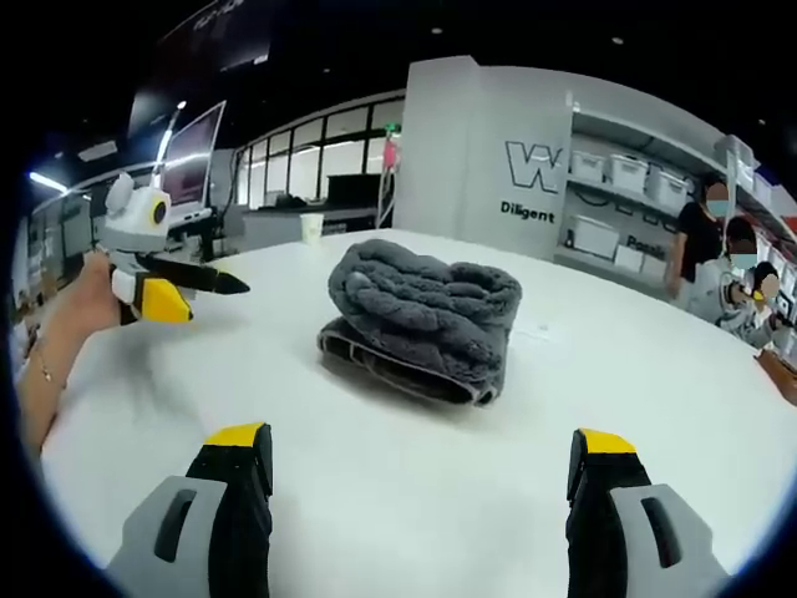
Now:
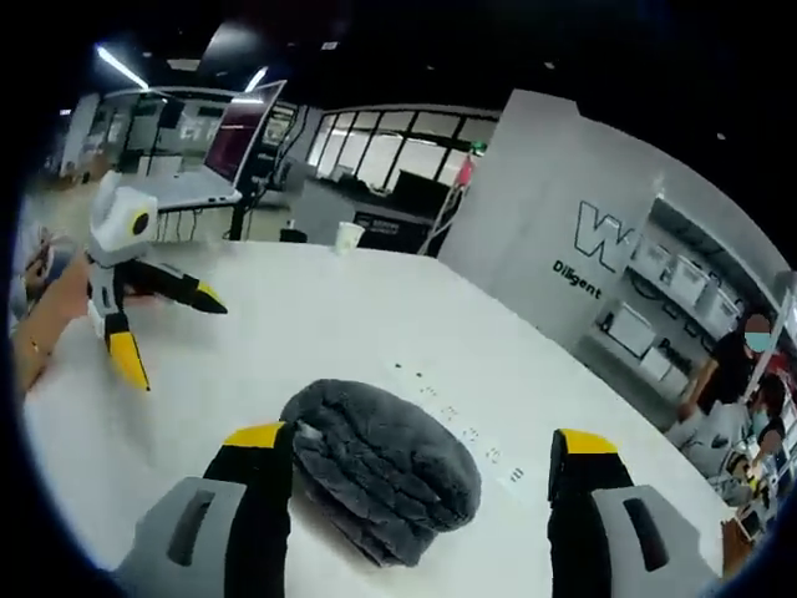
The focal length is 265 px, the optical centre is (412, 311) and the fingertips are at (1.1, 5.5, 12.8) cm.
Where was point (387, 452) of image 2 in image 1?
[428, 270]
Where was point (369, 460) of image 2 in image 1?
[415, 283]
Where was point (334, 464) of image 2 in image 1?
[387, 293]
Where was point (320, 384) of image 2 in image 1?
[354, 248]
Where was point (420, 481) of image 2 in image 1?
[465, 284]
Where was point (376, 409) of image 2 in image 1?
[405, 251]
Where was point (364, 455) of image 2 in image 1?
[409, 281]
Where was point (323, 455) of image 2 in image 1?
[376, 289]
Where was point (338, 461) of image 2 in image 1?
[390, 291]
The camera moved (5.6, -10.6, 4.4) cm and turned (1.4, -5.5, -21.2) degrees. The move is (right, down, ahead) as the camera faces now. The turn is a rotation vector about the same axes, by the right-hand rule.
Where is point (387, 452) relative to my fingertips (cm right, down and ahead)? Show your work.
Same point in image 1: (428, 270)
Lens distortion: too large to triangulate
Depth by eye ~ 15.4 cm
Right of the camera ~ -1.6 cm
Down from the camera ~ 9.2 cm
From the fingertips = (right, down, depth) - fingertips = (-1.6, 9.2, 15.4) - (1.1, 5.5, 12.8) = (-2.7, 3.7, 2.6) cm
Is that point where the fingertips would close? no
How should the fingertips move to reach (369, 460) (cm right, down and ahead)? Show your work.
Same point in image 1: (415, 283)
Lens distortion: too large to triangulate
Depth by eye ~ 14.9 cm
Right of the camera ~ -2.8 cm
Down from the camera ~ 9.6 cm
From the fingertips = (right, down, depth) - fingertips = (-2.8, 9.6, 14.9) - (1.1, 5.5, 12.8) = (-3.9, 4.1, 2.1) cm
Is that point where the fingertips would close? no
